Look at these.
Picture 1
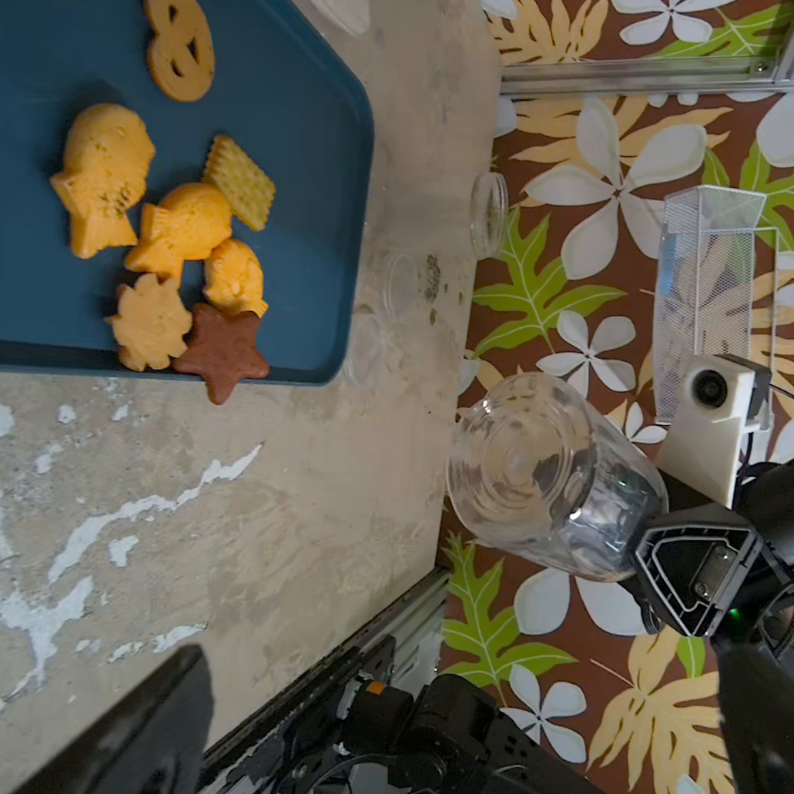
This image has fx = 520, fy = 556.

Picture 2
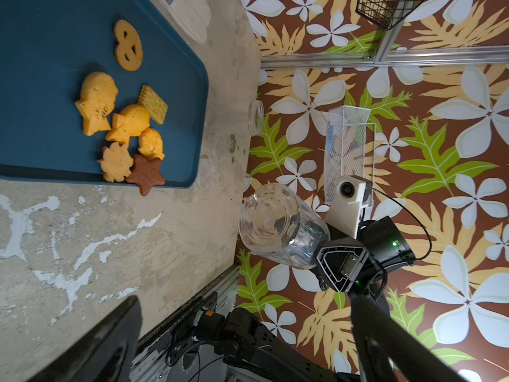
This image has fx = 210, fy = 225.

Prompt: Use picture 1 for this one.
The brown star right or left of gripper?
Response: left

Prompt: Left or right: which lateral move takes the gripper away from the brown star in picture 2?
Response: right

